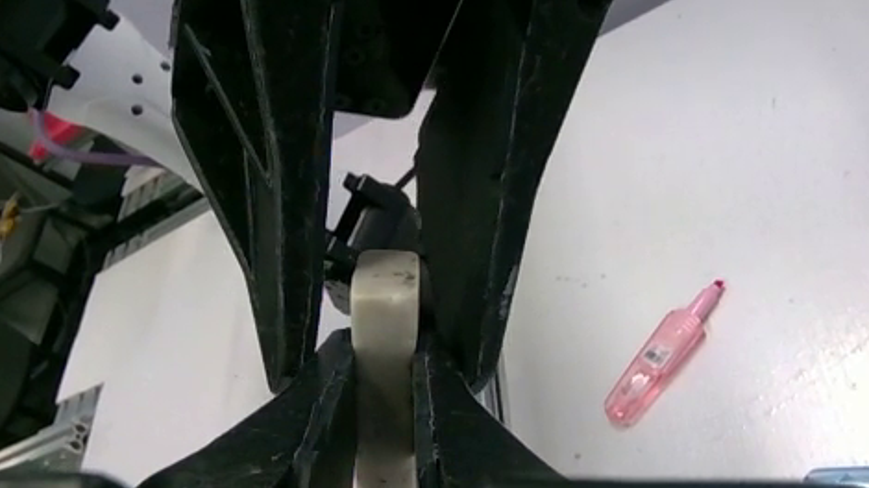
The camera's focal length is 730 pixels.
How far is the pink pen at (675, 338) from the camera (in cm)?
48.7
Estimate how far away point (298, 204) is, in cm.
12.6
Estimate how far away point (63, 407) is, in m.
0.880
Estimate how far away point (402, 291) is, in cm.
12.8
